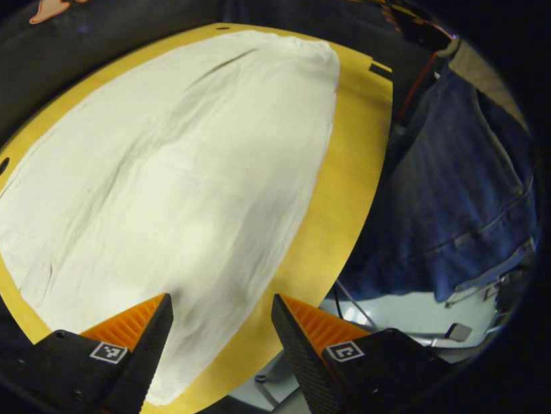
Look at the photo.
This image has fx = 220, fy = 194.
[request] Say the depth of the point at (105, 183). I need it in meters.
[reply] 0.169 metres
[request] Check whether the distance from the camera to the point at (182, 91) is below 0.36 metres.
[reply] yes
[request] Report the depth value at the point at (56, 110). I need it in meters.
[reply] 0.210 metres
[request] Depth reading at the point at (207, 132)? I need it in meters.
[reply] 0.218 metres
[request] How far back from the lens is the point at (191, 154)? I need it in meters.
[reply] 0.202 metres
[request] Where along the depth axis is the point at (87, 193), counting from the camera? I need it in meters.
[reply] 0.159 metres
